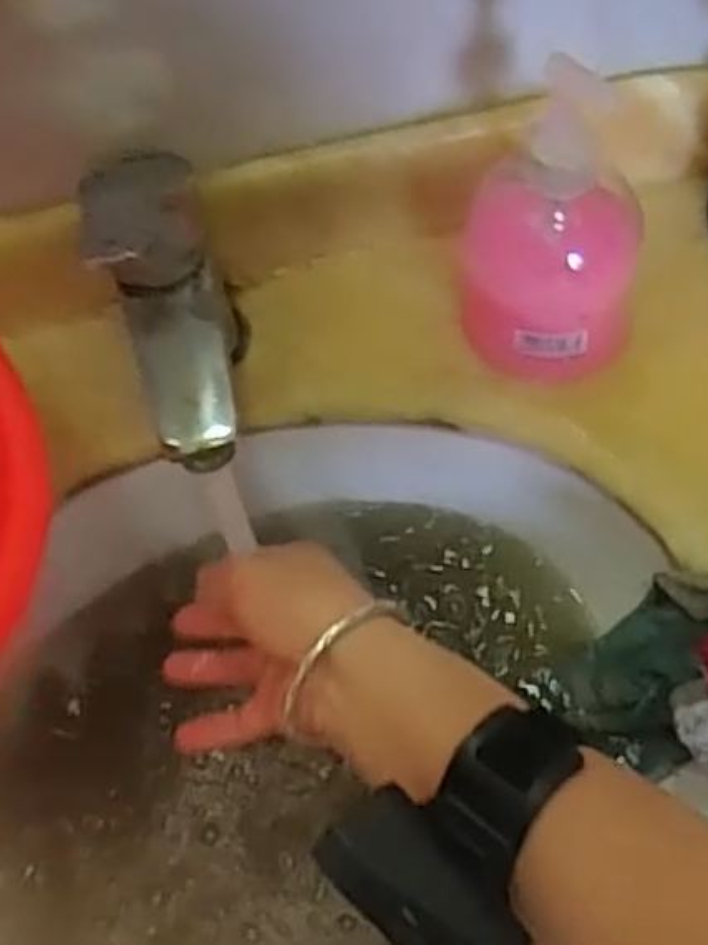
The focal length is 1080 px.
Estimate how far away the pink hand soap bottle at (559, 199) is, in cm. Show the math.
Opposite edges: (582, 65), (524, 378)
Physical span ~ 14.6 cm
Apparent span = sqrt((582 - 524)**2 + (378 - 65)**2) = 318 px
Distance = focal length * physical span / apparent span = 1080 * 14.6 / 318 = 49.6 cm
